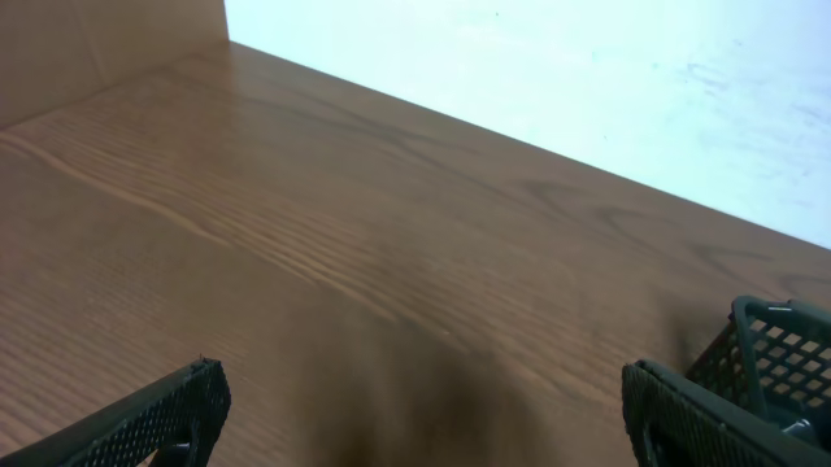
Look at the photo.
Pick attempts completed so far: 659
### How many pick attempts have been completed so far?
So far, 659 pick attempts have been completed.

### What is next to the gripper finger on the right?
A dark basket with holes

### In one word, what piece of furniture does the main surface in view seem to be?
Table

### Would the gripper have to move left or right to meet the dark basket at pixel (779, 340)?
right

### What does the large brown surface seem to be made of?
Wood or wood-look material

